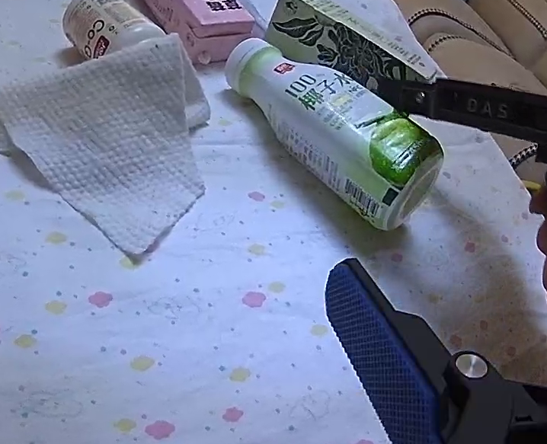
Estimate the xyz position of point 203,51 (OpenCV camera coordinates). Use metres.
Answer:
(-0.047, -0.121, 0.317)

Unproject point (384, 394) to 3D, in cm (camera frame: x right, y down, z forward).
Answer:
(2.4, 3.5, 8.9)

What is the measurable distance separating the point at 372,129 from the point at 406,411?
18.8 centimetres

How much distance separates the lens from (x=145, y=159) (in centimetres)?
23.4

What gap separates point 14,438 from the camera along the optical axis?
0.139 metres

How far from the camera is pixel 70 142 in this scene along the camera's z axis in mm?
215

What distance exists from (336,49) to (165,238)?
0.552 feet

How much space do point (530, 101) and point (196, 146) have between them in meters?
0.185

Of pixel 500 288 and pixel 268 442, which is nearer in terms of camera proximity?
pixel 268 442

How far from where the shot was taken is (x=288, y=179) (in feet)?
0.922

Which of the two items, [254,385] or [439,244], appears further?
[439,244]

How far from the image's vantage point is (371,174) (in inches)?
9.68

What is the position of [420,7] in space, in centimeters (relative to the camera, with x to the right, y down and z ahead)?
(59.7, -76.0, 158.6)

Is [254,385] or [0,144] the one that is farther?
[0,144]

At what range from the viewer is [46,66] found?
26.6 cm

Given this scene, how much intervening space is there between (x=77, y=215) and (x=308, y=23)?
7.80 inches

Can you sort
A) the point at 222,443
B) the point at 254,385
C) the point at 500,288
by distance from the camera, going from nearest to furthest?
the point at 222,443 < the point at 254,385 < the point at 500,288

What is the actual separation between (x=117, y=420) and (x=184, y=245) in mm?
91

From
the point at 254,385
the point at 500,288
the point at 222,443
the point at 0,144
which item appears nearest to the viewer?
the point at 222,443

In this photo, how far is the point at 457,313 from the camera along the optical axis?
26.4 cm

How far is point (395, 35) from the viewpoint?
471mm

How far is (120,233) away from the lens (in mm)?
212

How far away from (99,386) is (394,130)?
18.9 cm
